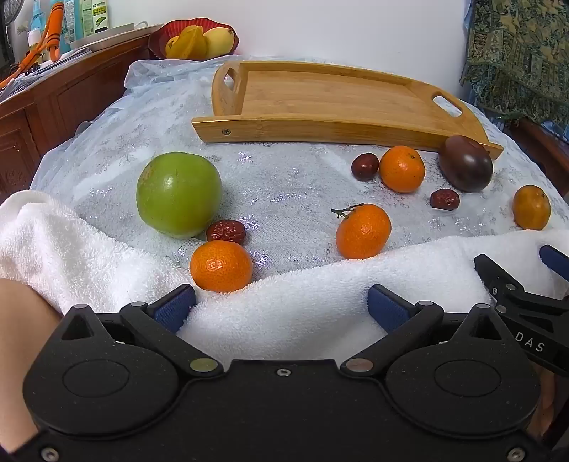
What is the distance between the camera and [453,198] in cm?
19.9

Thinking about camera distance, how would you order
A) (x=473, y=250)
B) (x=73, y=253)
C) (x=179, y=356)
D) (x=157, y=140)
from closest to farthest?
(x=179, y=356) < (x=73, y=253) < (x=473, y=250) < (x=157, y=140)

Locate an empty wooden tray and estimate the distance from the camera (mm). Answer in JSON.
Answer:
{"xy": [320, 96], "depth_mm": 329}

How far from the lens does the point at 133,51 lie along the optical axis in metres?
0.421

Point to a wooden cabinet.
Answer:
[53, 107]

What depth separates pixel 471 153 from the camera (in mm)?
208

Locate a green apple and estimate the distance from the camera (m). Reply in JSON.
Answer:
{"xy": [179, 194], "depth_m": 0.145}

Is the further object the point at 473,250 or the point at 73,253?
the point at 473,250

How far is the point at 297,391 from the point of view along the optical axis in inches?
2.02

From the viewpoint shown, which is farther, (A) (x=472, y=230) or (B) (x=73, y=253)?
(A) (x=472, y=230)

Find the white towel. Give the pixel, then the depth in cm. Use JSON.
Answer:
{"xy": [302, 313], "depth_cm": 13.1}

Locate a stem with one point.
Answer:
(354,209)

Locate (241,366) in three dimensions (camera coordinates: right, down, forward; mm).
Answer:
(-11, 36, 60)

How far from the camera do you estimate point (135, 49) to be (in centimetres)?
42.7

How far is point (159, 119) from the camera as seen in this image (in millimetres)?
294

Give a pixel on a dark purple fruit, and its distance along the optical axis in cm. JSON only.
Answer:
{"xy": [467, 164], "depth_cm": 20.9}

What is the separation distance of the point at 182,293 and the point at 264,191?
4.33 inches

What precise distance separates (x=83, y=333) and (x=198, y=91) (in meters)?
0.362

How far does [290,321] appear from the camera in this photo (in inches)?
5.03

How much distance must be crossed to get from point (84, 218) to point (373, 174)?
257 millimetres

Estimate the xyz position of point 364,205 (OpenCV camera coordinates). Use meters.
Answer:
(0.053, -0.012, 0.166)

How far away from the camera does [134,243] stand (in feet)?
0.563

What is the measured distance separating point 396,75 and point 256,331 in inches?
20.24
